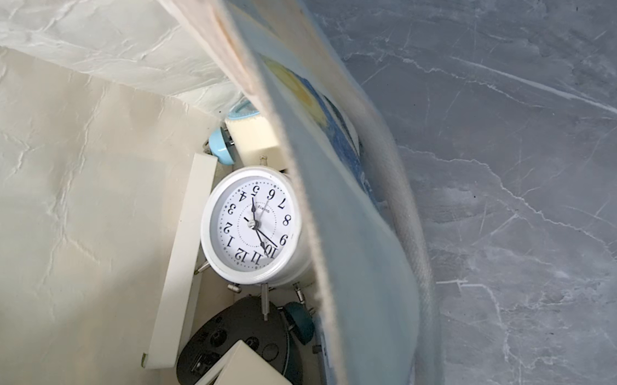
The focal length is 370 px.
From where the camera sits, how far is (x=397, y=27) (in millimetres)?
389

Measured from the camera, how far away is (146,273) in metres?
0.324

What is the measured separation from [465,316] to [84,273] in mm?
299

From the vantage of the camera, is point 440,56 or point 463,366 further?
point 440,56

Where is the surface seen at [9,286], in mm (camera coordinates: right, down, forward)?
(-179, 54, 264)

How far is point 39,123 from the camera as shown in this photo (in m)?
0.264

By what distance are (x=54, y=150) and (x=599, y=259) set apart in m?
0.421

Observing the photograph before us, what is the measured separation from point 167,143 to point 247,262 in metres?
0.126

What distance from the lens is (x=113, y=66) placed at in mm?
254

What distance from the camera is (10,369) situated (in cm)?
26.4

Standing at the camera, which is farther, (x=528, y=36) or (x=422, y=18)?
(x=422, y=18)

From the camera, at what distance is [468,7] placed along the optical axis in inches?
14.38

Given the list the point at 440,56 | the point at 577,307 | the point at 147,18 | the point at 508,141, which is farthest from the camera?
the point at 440,56

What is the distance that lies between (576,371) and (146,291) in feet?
1.165

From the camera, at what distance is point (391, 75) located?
38.0 centimetres

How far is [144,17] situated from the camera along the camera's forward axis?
203 mm

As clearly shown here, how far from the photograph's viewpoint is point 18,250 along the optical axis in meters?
0.267

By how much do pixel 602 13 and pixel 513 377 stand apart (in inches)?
13.19

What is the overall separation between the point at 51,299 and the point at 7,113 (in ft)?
0.374

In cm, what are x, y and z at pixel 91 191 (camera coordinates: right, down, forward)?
(-15.2, -0.1, 29.8)

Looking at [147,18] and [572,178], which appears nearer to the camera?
[147,18]

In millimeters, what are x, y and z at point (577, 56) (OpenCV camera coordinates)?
(262, -125, 317)

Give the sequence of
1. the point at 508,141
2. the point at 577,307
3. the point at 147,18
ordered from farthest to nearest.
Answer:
the point at 508,141 > the point at 577,307 > the point at 147,18
